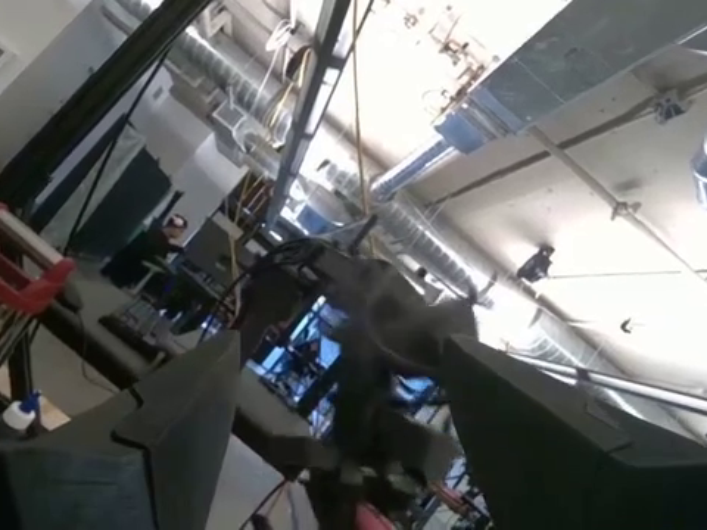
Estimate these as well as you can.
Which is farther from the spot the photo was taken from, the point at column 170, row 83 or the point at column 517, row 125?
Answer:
the point at column 170, row 83
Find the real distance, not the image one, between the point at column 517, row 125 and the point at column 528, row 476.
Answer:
2.66 m
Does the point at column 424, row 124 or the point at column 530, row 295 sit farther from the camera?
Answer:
the point at column 530, row 295
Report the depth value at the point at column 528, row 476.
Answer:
0.08 m
